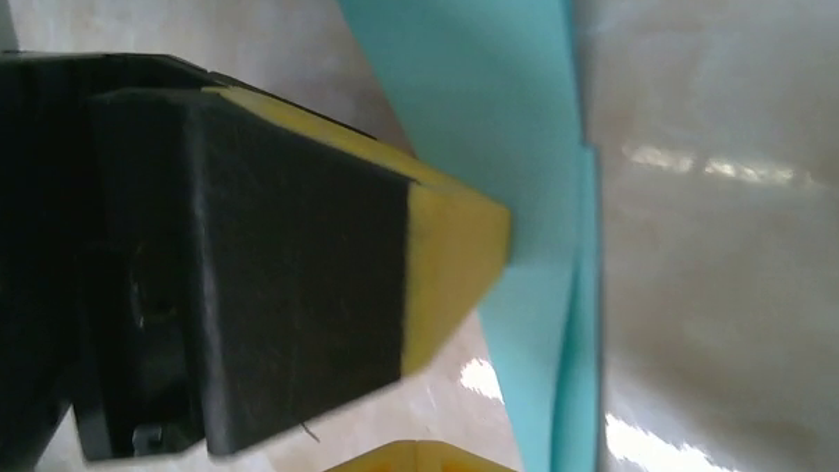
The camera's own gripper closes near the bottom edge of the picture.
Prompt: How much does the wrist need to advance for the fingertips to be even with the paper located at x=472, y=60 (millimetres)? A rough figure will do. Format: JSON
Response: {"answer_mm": 58}

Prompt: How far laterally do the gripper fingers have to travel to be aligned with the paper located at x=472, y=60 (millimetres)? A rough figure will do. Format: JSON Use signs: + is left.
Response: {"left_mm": -12}

